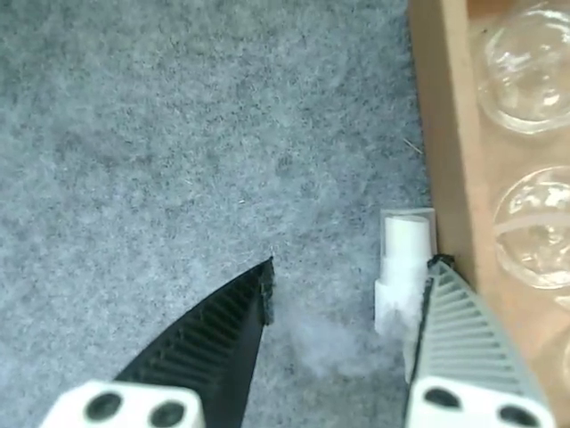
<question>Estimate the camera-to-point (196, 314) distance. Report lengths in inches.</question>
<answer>4.1</answer>
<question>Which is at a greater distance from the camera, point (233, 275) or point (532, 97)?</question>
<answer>point (233, 275)</answer>
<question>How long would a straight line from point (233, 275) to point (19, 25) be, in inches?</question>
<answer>4.2</answer>
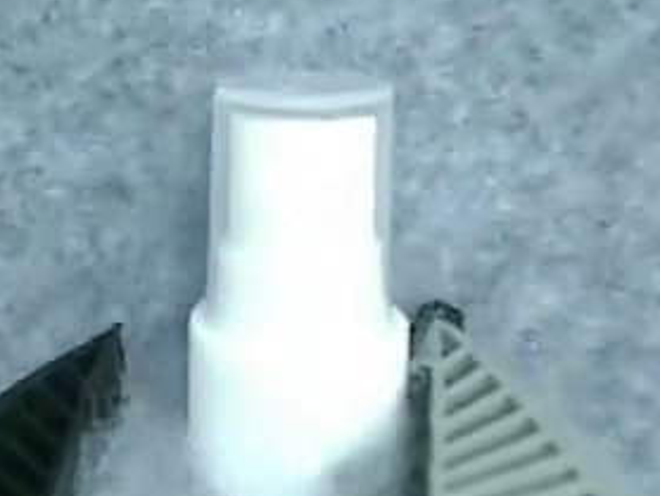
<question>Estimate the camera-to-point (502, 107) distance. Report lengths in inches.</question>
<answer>5.3</answer>
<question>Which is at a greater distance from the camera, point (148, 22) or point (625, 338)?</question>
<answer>point (625, 338)</answer>
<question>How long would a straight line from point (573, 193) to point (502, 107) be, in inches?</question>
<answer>0.6</answer>
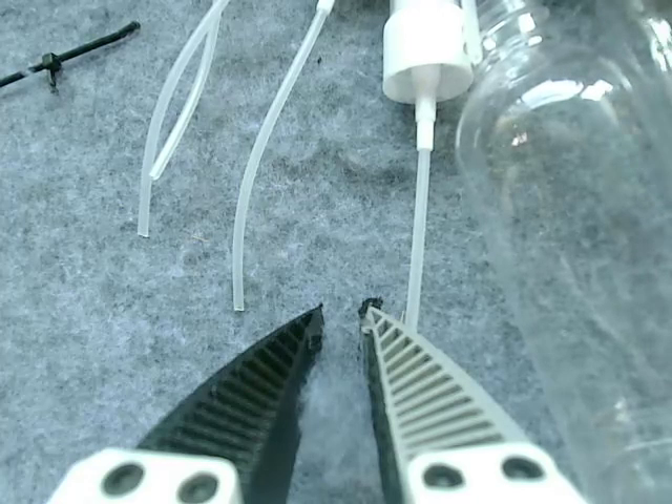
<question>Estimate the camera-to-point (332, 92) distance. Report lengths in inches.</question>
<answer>5.5</answer>
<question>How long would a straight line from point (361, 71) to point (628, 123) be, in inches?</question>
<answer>2.8</answer>
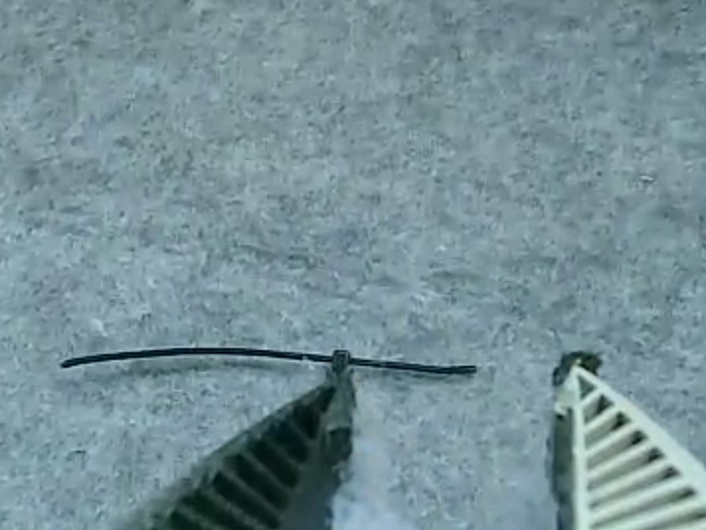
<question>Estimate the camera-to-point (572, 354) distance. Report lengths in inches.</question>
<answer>8.6</answer>
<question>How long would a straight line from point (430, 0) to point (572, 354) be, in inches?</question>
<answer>4.6</answer>
